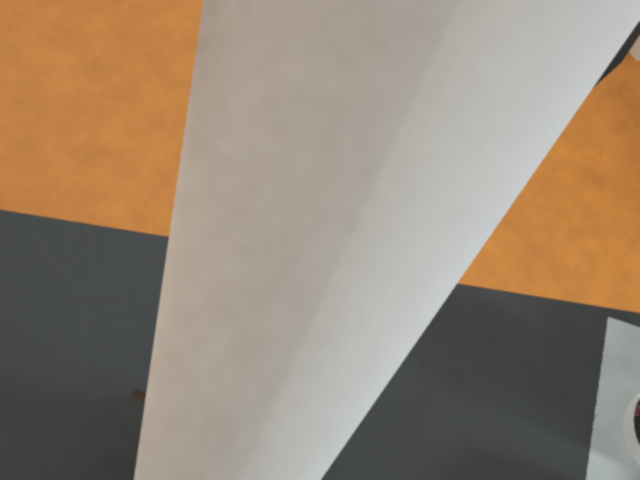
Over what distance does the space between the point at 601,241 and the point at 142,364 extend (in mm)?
1420

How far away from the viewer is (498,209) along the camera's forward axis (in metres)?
0.18

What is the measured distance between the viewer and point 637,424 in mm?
615

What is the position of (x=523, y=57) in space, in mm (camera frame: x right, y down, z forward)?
(31, -27, 135)

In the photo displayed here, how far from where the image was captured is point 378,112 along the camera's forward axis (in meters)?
0.15

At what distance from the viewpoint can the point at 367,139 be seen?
0.15 meters

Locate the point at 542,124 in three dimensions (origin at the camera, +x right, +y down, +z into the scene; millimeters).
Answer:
(39, -20, 156)

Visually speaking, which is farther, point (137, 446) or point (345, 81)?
point (137, 446)

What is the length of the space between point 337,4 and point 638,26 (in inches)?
2.28

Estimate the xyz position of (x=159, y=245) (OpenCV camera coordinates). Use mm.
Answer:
(-112, 4, 628)

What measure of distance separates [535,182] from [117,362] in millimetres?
1412

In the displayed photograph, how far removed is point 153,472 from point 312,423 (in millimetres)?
114

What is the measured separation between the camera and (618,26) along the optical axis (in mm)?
139

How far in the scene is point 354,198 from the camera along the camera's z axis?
0.17 m

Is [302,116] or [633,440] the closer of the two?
[302,116]

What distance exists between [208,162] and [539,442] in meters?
0.49

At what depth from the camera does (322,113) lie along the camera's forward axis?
151 millimetres

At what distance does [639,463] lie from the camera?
24.51 inches

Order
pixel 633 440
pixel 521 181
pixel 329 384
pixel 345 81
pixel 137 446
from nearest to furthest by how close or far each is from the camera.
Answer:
1. pixel 345 81
2. pixel 521 181
3. pixel 329 384
4. pixel 137 446
5. pixel 633 440

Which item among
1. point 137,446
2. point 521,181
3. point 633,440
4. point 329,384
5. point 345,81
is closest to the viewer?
point 345,81

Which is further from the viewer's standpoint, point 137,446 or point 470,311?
point 470,311

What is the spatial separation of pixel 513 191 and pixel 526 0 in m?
0.06

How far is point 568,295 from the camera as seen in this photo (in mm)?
1763
